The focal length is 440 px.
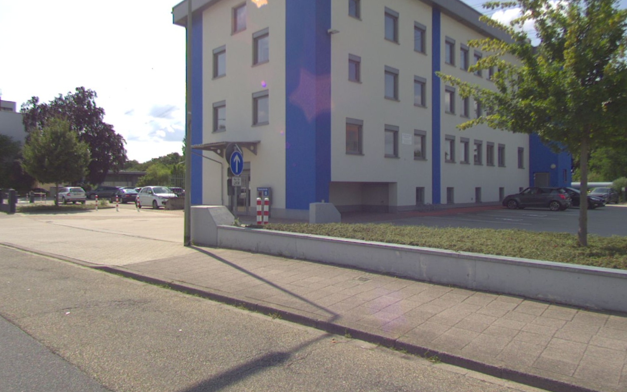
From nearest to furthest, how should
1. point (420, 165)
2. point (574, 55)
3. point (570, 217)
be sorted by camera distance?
point (574, 55) < point (570, 217) < point (420, 165)

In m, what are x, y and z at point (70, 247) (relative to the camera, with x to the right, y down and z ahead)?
(-5.95, 1.23, 10.64)

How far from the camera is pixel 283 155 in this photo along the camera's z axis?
20.8 metres

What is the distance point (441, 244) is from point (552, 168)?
34.6 m

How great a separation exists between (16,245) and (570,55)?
12984mm

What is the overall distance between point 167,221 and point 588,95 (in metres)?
15.7

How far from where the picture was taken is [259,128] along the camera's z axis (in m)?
22.0

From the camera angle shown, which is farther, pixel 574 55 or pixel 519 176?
pixel 519 176

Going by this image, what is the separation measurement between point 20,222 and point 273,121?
39.2 feet

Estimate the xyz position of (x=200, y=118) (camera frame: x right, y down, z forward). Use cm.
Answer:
(-671, -450, 2596)

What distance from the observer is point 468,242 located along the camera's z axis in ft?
22.1

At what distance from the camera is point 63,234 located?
13.7 m

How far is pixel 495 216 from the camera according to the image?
21758mm

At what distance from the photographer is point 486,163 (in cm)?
3168

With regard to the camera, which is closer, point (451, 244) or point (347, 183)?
point (451, 244)

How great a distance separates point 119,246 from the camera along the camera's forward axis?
35.2ft

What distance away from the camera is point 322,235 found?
8.15 meters

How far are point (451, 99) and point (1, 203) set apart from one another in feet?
93.5

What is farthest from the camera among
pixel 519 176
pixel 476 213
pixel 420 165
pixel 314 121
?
pixel 519 176

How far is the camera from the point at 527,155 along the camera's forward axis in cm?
3750

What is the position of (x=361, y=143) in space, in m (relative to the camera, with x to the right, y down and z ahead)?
(2.84, -3.04, 26.06)

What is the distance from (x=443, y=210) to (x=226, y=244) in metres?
17.5

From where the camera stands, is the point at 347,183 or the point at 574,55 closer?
the point at 574,55
